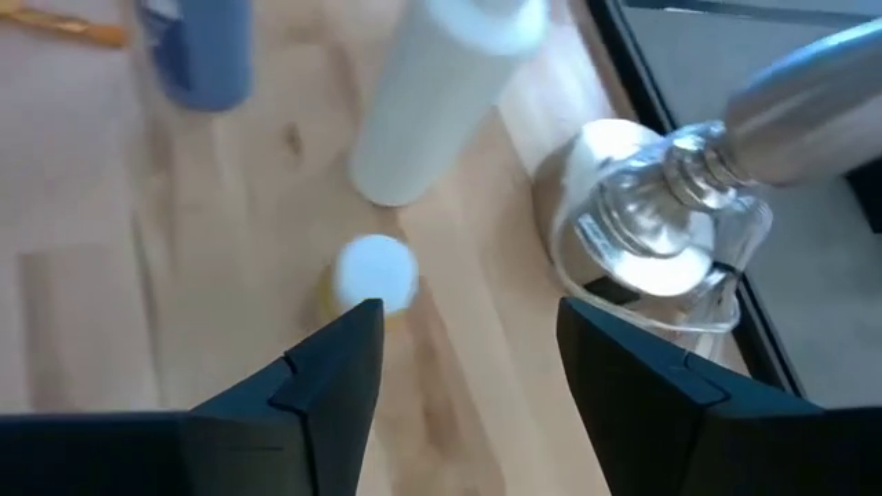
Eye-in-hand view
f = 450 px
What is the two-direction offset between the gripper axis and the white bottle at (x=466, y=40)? left: 2 millimeters / up: 67 millimeters
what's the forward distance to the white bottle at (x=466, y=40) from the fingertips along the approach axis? about 63 millimeters
